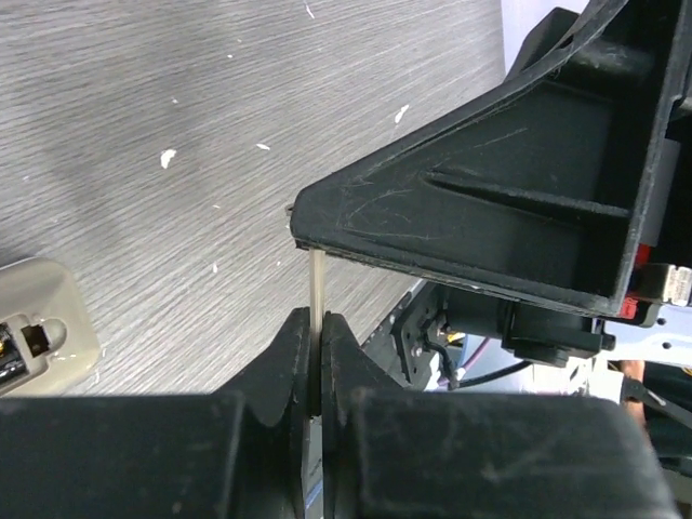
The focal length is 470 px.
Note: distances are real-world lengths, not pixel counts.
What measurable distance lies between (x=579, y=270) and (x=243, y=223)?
18.7cm

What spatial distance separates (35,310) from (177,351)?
85mm

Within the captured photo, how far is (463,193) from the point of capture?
0.384ft

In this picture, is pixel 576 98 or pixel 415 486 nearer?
pixel 415 486

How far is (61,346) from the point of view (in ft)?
0.542

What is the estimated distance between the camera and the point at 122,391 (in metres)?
0.210

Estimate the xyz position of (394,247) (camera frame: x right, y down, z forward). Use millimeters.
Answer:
(12, -3, 116)

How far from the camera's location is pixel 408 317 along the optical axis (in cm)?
42.0

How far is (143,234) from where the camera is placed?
0.695 feet

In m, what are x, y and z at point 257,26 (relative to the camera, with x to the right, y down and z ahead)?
(-0.050, -0.130, 0.258)

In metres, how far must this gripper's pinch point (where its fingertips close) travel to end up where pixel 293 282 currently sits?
0.155

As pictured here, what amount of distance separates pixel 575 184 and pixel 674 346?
319 millimetres

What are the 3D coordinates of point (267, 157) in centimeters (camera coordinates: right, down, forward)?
(-4.6, -6.0, 27.3)

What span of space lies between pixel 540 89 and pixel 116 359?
0.645 ft

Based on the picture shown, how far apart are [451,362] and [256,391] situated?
443 millimetres

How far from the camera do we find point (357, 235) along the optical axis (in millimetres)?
116

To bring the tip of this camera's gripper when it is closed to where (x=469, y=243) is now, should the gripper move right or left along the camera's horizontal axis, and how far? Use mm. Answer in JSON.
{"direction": "right", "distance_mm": 41}

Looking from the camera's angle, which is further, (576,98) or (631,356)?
(631,356)

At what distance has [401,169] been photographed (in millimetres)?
117

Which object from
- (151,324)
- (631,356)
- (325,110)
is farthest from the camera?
(631,356)

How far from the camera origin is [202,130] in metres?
0.234

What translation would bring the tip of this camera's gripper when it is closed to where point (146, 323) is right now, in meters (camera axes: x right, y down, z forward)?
(-0.084, 0.012, 0.068)

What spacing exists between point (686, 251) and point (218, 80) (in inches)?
8.44

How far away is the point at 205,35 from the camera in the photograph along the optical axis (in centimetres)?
23.1

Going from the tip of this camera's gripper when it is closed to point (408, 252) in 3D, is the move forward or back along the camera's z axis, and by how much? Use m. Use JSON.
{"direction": "back", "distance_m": 0.033}

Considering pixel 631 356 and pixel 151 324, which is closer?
pixel 151 324

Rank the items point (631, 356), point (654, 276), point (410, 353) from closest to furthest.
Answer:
point (654, 276)
point (631, 356)
point (410, 353)
